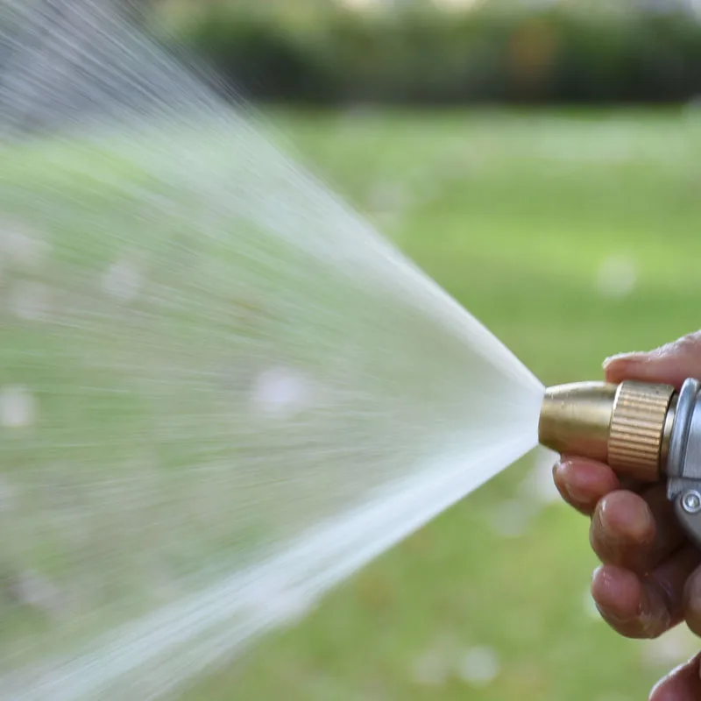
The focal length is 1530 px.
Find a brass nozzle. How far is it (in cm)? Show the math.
Position in the image: (612, 425)
Endpoints: (541, 413), (669, 434)
Apparent size = sqrt((669 - 541)**2 + (434 - 413)**2) = 130 px
Real size ~ 4.0 cm
Distance = focal length * real size / apparent size = 1530 * 4.0 / 130 = 47.1 cm
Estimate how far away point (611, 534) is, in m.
0.49
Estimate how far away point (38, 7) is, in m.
0.52
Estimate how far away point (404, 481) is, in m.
0.52
